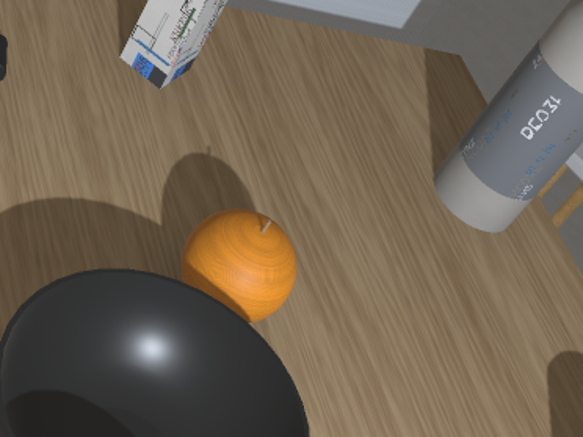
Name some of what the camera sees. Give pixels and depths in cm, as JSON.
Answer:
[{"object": "bottle", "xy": [572, 79], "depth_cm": 86.8}, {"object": "bowl", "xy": [148, 415], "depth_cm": 67.3}]

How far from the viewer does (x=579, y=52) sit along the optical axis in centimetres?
85.8

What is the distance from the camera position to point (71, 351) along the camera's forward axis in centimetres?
65.7

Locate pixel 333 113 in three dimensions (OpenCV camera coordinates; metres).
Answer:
(0.034, -0.087, 0.979)

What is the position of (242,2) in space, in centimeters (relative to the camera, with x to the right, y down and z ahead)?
(-4.7, -20.6, 112.1)

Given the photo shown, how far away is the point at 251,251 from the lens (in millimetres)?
716

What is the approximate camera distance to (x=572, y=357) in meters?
0.908

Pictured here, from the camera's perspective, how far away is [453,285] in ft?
2.948

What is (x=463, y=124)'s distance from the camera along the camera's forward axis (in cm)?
106.6

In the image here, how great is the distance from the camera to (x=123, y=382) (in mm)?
675

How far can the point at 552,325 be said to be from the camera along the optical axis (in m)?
0.924
